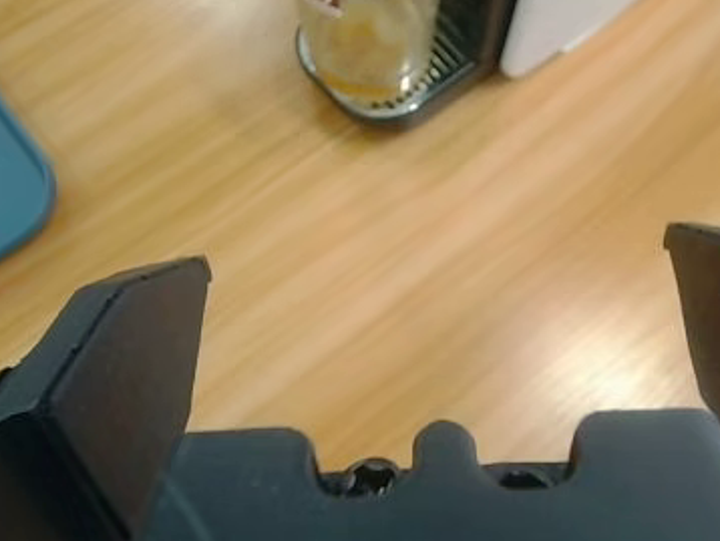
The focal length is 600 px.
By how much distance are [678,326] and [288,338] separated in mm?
203

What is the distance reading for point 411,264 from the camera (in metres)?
0.313

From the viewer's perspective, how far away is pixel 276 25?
0.366 meters

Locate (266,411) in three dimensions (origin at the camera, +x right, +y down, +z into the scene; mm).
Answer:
(-44, 68, 291)

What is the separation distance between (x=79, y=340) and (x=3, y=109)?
12.01 inches

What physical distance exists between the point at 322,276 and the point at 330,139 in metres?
0.080

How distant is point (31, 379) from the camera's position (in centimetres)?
8.4

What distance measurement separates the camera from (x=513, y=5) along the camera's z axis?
29.5cm

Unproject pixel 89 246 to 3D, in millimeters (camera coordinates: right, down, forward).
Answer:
(-135, -12, 323)

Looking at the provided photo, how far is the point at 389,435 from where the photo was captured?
0.284m

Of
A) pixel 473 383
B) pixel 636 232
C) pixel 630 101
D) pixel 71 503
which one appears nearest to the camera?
pixel 71 503

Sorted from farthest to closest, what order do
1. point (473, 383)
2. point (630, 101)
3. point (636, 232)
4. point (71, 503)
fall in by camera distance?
1. point (630, 101)
2. point (636, 232)
3. point (473, 383)
4. point (71, 503)

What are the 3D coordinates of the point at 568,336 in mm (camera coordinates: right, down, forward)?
(107, 34, 296)

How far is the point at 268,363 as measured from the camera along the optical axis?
0.299m

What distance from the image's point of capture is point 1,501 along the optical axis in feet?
0.251

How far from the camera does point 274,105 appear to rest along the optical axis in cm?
34.8

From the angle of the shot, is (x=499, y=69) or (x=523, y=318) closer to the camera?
(x=523, y=318)

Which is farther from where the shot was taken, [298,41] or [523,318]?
[298,41]

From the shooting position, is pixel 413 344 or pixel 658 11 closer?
pixel 413 344

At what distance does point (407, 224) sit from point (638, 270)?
128mm

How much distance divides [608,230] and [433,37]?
0.138 meters

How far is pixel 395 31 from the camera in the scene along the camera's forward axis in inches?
10.79

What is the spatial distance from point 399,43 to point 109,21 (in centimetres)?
18.5
